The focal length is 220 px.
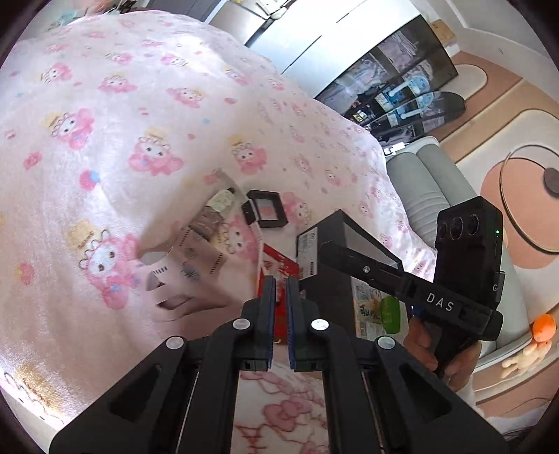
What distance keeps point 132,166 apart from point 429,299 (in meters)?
0.35

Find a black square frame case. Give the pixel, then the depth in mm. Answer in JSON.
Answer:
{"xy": [267, 210], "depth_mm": 409}

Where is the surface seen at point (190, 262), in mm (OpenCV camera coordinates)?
(-111, 44, 251)

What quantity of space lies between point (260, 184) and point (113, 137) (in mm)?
287

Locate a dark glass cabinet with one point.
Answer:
[402,80]

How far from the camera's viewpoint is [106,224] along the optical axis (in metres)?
0.18

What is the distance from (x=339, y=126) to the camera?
1.14m

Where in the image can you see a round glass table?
(531, 196)

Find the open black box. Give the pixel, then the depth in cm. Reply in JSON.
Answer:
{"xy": [325, 293], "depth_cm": 31.0}

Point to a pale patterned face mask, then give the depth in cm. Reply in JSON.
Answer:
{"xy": [185, 269], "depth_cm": 24.3}

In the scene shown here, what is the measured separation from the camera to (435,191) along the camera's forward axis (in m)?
1.09

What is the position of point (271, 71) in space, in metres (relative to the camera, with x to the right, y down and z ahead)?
(-0.037, -0.770, 0.857)

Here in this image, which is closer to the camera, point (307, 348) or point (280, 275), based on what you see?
point (307, 348)

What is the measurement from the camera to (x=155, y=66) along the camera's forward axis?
0.36 m

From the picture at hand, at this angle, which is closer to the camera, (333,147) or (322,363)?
(322,363)

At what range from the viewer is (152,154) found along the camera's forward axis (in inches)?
10.49

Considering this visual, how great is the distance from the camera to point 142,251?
0.21 metres

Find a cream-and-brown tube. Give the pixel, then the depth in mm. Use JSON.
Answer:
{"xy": [217, 210], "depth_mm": 319}

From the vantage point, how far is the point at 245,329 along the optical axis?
7.2 cm

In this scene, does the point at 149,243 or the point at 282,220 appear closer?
the point at 149,243

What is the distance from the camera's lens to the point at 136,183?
231mm

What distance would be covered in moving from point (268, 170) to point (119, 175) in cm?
30.5

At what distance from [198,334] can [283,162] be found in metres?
0.43
